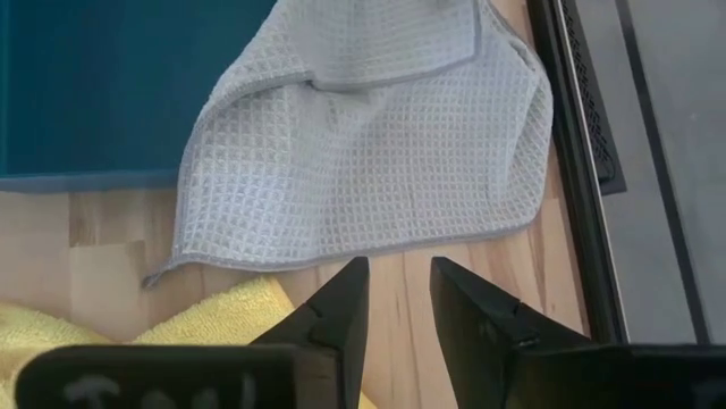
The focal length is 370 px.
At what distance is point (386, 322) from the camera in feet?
0.94

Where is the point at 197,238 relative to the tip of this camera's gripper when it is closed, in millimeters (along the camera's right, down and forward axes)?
(-110, 0, 105)

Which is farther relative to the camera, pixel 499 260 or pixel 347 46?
pixel 499 260

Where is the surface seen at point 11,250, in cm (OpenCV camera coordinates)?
(-22.4, 2.7, 22.9)

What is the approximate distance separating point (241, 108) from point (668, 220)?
1918 mm

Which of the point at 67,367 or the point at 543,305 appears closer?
the point at 67,367

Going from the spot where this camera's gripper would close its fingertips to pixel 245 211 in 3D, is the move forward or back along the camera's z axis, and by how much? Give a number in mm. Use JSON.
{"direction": "forward", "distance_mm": 113}

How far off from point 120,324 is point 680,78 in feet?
7.62

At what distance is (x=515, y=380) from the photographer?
60 millimetres

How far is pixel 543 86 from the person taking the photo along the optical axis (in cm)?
34.7

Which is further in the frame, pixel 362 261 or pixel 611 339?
pixel 611 339

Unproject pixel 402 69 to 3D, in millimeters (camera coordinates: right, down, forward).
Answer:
(28, -110, 295)

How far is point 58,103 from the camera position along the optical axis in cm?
24.9

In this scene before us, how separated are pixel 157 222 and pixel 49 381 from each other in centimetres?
24.8

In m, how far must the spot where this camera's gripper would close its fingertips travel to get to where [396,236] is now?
0.19

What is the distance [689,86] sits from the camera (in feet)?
5.70

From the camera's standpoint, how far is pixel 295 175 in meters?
0.24

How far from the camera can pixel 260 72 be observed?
0.22m

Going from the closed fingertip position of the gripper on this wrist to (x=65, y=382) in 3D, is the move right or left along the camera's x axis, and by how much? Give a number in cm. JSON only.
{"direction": "left", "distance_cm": 4.0}

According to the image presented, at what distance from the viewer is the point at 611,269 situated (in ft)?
1.11

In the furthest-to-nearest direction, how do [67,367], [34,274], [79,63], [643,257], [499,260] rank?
1. [643,257]
2. [499,260]
3. [79,63]
4. [34,274]
5. [67,367]

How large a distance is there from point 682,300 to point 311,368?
1998 millimetres

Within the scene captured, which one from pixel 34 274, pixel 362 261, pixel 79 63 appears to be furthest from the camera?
pixel 79 63

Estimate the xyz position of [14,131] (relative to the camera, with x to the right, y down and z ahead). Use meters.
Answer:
(-0.232, -0.050, 0.240)

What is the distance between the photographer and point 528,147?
351 millimetres

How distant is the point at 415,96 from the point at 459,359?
277 mm

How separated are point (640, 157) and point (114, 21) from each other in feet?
6.21
